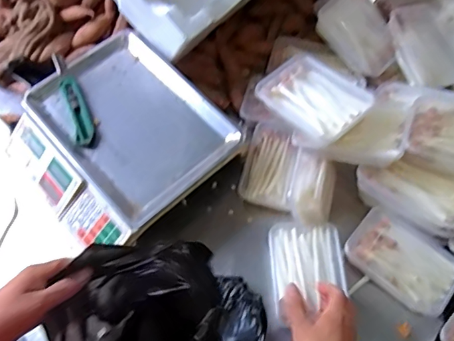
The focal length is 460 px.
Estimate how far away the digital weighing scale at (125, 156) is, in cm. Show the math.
Endpoints: (51, 207), (196, 87)
True size ≈ 33.3 cm
Size in pixels = √((196 - 51)² + (207 - 87)²) = 188 px
Depth = focal length · true size / size in pixels = 460 · 33.3 / 188 = 81.5 cm
